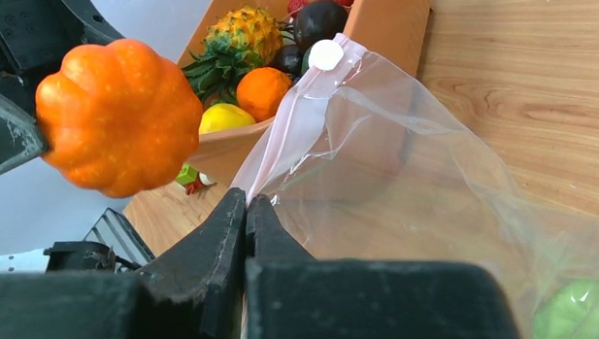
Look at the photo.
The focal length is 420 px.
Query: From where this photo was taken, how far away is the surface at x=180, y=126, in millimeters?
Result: ~207 millimeters
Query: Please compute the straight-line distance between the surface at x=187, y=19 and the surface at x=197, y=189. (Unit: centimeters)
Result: ~35.3 centimeters
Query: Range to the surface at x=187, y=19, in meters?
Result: ~0.777 meters
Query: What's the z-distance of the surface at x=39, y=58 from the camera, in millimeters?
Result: ~247 millimeters
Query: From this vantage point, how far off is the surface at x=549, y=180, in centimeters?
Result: ~35.8 centimeters
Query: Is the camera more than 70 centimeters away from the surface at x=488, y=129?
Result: no
